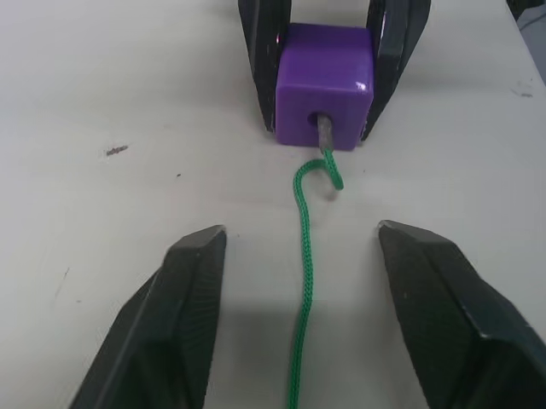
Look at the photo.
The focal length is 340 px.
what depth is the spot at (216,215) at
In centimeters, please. 10.6 centimeters.
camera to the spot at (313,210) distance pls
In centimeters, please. Close to 10.7 centimeters.
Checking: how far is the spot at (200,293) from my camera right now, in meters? That's 0.068 meters.
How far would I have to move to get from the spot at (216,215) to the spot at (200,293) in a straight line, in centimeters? Approximately 4.1 centimeters.
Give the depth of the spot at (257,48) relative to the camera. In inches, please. Looks like 4.1 inches.
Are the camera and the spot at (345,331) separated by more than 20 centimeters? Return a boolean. false
